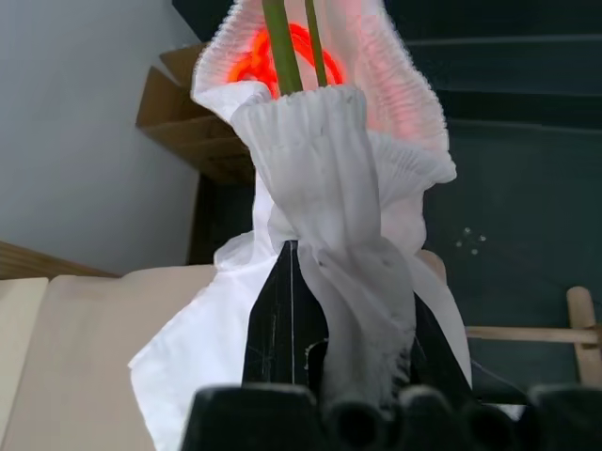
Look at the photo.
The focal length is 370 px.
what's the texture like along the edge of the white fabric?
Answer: it's gathered and ribbed, like it has elastic in it.
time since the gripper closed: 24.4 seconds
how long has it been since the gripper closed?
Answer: 24.4 seconds
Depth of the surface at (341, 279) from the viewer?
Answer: 6.7 cm.
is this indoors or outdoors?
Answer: indoors
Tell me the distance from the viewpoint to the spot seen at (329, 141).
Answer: 6.5 cm.
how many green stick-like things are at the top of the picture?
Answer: there are two of them.
